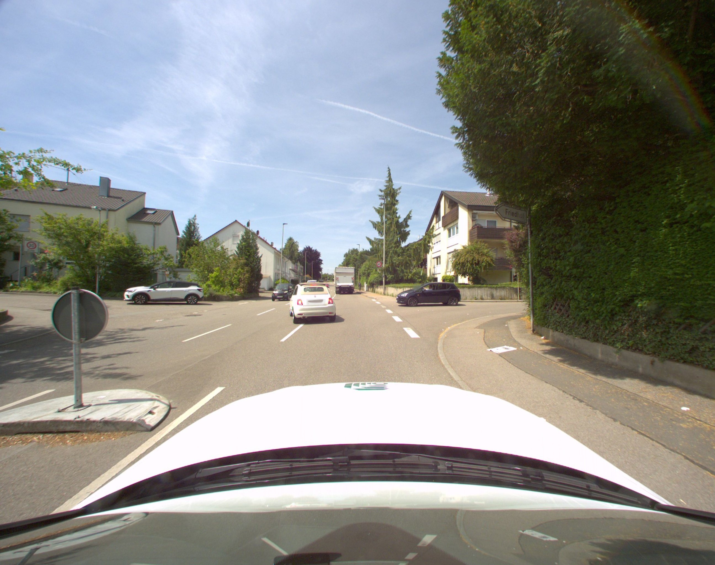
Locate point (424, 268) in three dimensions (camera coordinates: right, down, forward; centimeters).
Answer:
(970, -198, 4176)

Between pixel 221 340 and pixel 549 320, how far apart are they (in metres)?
8.09

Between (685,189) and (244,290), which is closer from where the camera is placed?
(685,189)

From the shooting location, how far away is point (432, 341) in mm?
6769

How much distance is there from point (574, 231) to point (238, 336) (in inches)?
328

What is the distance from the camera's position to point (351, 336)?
7.49 metres

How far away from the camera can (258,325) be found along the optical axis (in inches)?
384

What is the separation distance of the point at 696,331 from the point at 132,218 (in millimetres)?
36369

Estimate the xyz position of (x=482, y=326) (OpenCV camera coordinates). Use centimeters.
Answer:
(378, 142, 840)

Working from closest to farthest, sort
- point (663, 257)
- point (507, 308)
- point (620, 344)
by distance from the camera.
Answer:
point (663, 257), point (620, 344), point (507, 308)

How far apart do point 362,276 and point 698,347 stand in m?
49.6

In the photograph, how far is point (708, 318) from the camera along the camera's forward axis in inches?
118

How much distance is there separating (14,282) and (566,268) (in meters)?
31.4

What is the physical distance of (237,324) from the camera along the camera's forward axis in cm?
1024

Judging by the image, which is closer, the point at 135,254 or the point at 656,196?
the point at 656,196

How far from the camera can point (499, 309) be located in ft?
46.2

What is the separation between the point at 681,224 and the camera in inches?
121

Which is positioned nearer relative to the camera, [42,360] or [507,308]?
[42,360]

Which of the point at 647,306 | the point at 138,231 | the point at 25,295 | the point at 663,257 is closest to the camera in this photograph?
the point at 663,257

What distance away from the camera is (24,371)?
484cm

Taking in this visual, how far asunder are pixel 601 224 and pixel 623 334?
5.55ft

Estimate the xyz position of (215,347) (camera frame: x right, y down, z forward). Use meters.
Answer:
(-3.57, 1.59, 6.48)

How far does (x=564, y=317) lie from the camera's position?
5.38 meters
